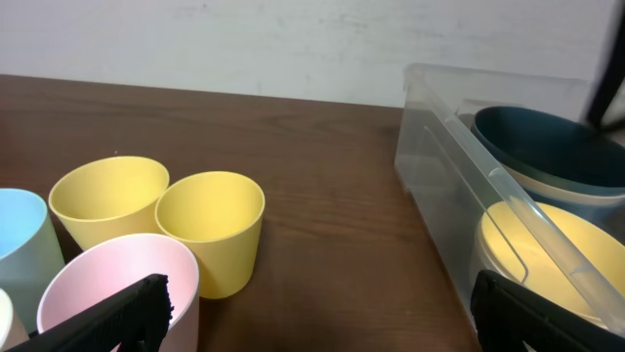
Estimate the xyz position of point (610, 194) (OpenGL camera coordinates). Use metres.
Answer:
(0.271, -0.016, -0.287)

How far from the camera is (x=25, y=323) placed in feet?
0.684

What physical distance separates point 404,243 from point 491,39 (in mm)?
436

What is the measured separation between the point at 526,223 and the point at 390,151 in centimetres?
31.4

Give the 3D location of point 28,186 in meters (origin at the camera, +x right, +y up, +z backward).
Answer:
(-0.316, -0.010, -0.346)

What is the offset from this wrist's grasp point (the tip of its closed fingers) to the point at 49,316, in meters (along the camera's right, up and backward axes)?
(-0.134, -0.037, -0.064)

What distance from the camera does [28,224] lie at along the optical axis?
231mm

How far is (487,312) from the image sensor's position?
2.97 inches

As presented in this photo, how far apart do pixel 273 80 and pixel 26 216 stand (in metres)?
0.433

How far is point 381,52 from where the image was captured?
560 millimetres

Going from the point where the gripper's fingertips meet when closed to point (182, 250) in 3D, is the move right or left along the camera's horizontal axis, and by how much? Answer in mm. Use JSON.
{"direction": "left", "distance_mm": 82}

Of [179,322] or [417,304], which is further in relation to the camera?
[417,304]

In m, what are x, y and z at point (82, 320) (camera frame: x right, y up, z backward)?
(-0.049, -0.030, -0.065)

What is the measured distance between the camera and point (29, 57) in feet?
1.800

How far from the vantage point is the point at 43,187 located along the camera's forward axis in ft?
1.138

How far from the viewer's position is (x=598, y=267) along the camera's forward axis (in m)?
0.262

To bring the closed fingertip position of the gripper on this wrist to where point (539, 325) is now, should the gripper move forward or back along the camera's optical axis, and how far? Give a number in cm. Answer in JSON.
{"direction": "back", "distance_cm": 3.4}

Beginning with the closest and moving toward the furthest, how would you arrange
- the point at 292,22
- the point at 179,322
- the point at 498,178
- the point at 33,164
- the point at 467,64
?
the point at 179,322, the point at 498,178, the point at 33,164, the point at 292,22, the point at 467,64

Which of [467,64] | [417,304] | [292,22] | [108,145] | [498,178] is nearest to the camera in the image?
[498,178]

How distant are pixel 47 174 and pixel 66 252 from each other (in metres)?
0.139

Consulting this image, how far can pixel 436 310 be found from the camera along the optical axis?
277 millimetres

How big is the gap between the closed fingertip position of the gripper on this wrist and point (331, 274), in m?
0.209

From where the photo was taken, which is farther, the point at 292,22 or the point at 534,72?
the point at 534,72

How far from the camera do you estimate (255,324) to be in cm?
25.0

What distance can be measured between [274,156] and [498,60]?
452mm

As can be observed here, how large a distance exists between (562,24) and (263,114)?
53.8 cm

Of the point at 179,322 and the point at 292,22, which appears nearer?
the point at 179,322
